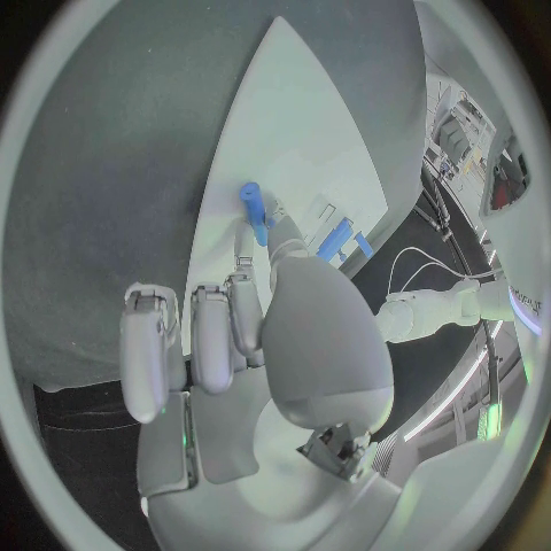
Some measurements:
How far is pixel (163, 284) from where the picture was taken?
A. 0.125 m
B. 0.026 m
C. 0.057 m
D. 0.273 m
A
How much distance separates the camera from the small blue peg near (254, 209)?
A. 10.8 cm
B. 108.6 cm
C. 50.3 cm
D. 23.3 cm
A
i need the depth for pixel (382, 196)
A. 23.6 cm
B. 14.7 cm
A
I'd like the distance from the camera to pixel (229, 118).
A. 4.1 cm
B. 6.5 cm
B
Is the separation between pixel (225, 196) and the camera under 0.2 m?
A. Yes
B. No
A
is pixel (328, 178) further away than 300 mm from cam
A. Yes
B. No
B
